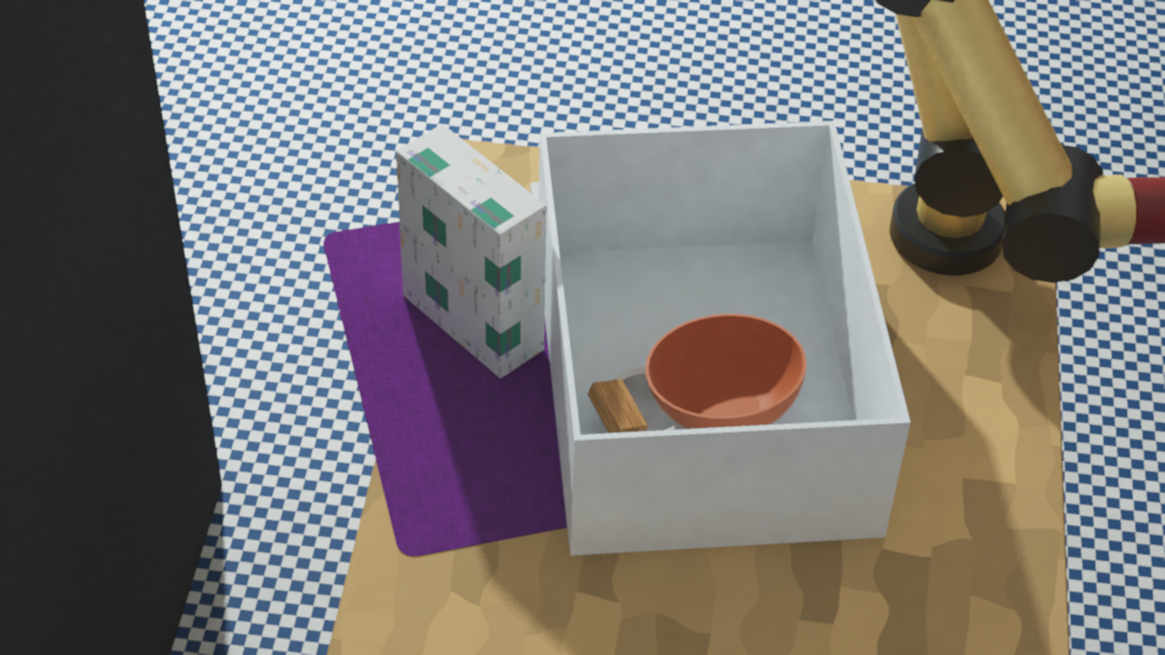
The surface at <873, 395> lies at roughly 200 cm from the camera.
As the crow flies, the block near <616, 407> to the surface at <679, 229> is 28 cm.
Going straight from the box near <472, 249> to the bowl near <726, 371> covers 28 cm.
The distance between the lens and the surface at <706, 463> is 189 cm.
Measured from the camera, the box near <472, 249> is 203 cm away.
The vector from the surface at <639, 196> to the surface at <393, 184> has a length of 120 cm.
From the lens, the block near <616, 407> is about 203 cm away.
